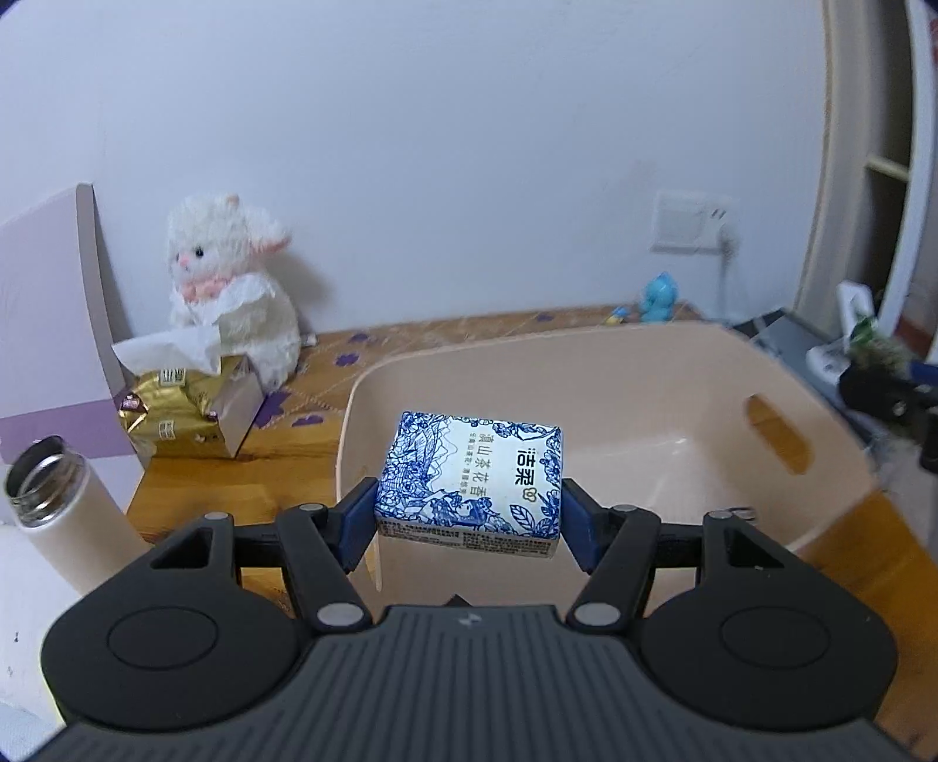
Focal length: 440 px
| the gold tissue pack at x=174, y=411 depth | 35cm |
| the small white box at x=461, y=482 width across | 6cm |
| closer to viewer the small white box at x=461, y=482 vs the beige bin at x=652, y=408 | the small white box |
